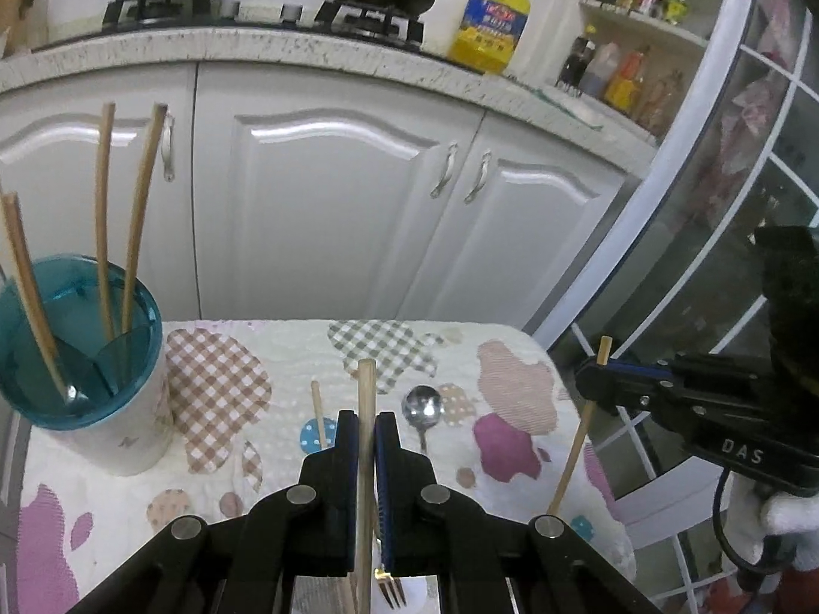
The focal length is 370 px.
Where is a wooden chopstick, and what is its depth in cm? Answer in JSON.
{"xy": [606, 340], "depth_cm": 16.2}
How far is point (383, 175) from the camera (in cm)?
57.1
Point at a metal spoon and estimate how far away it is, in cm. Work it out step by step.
Location: (422, 408)
Endpoints: (410, 425), (443, 408)
Apparent span = √((443 - 410)² + (425 - 408)²) = 37 px
Physical span ≈ 3.4 cm
Distance from the camera = focal length · physical span / apparent span = 370 · 3.4 / 37 = 34.0 cm
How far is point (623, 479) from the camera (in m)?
0.725
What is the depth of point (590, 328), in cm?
96.8
